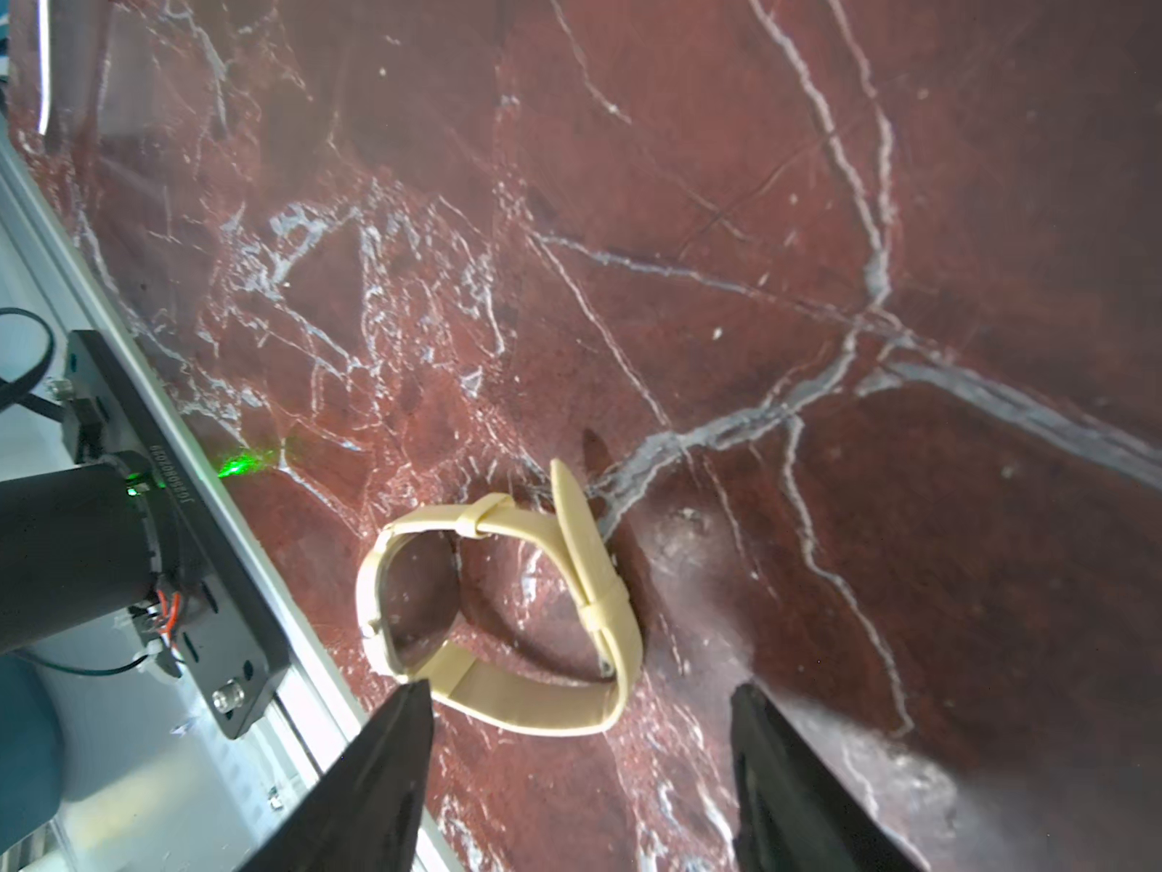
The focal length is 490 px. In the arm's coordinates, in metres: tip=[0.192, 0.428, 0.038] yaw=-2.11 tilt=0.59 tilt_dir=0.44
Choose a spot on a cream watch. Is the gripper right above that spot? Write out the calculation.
Cream watch: pixel (592, 573)
Spot straight below the gripper: (607, 667)
Offset right in the image ≈ -0.004 m
Offset up in the image ≈ 0.020 m
Image right, in the arm's axes = (cos(yaw), sin(yaw)) = (cos(-2.11), sin(-2.11)) = (-0.513, -0.858)
Image up, in the arm's axes = (-sin(yaw), cos(yaw)) = (0.858, -0.513)
Move = offset right · image right + offset up · image up = -0.004 · (-0.513, -0.858) + 0.020 · (0.858, -0.513) = (0.019, -0.007) m
Goal = tip + move = (0.192, 0.428) + (0.019, -0.007) = (0.211, 0.421) m
Distance to move = √(0.019² + (-0.007)²) = 0.02025 m
Lined up (within 0.02 m)? 0.02025 ≥ 0.02, so no
